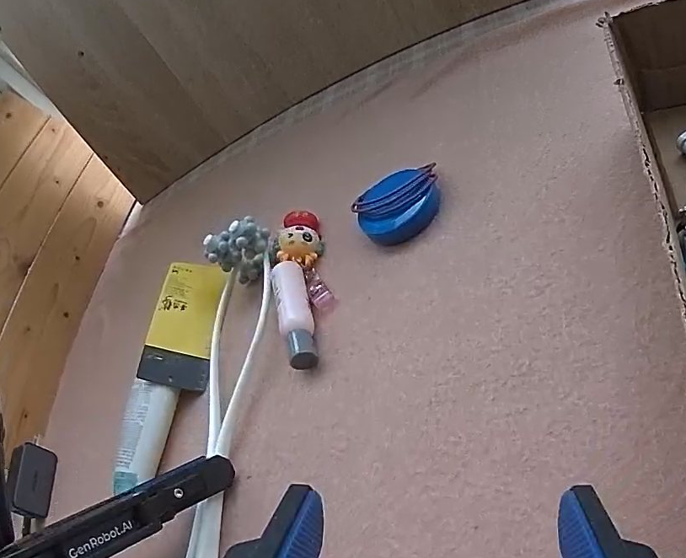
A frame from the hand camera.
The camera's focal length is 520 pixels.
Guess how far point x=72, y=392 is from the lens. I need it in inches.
Approx. 18.9 in.

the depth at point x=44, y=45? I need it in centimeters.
Approx. 50.0 cm.

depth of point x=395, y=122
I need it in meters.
Approx. 0.370 m.

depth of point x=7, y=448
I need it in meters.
Approx. 0.446 m.

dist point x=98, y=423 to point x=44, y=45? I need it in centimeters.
Approx. 43.5 cm.

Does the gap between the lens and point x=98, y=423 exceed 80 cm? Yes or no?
No.

